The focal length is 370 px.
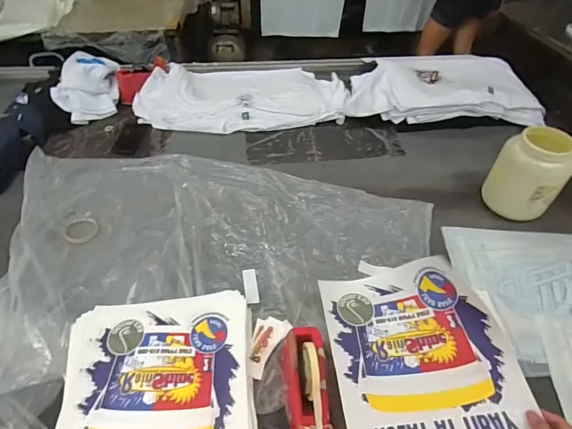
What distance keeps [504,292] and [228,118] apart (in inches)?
38.97

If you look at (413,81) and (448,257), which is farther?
(413,81)

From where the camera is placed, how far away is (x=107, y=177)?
3.647ft

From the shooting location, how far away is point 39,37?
6.778 feet

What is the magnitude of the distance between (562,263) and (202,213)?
0.937 meters

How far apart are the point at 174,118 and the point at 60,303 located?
739mm

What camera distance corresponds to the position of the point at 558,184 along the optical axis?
3.106 ft

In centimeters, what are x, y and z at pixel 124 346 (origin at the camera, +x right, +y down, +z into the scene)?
(-32.6, 26.6, 74.5)

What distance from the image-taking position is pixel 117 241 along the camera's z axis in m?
0.940

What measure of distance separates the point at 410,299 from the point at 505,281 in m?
0.314

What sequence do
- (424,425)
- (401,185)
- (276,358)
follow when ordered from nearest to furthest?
1. (424,425)
2. (276,358)
3. (401,185)

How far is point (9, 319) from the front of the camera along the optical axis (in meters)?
0.776

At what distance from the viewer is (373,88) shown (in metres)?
1.380

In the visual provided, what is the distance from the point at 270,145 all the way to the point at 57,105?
772 millimetres

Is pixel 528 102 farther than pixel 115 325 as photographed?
Yes

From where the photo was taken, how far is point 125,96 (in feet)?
4.510

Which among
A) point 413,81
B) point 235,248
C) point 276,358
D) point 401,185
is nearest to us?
point 276,358

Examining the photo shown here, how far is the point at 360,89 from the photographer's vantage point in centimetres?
140.5

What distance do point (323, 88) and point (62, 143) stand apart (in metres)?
0.973

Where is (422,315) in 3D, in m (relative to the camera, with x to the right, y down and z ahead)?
(0.266, 0.198, 0.730)

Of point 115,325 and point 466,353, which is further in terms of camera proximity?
point 115,325

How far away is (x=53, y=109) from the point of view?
4.207 feet

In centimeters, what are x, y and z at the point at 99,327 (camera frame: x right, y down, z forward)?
(-39.0, 23.7, 77.1)
